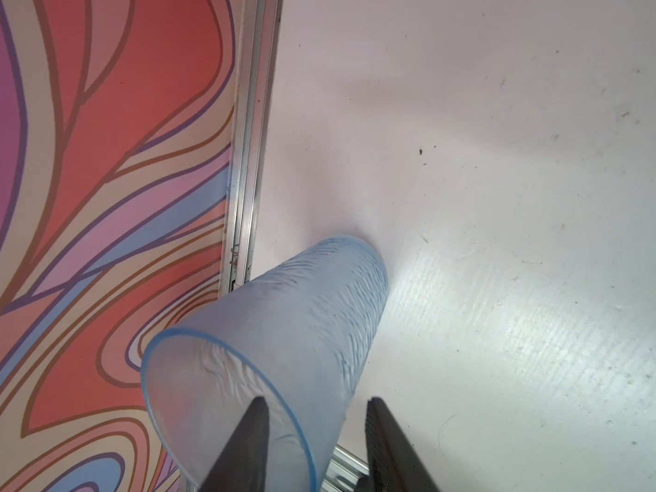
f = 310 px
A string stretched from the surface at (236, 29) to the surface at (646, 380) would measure 35.8 cm.
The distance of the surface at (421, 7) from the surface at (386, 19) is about 1.9 cm.
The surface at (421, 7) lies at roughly 17.0 cm from the camera.
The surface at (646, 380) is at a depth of 17.9 cm.
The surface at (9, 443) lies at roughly 20.0 cm from the camera.
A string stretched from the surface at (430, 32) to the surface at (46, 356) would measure 30.8 cm.
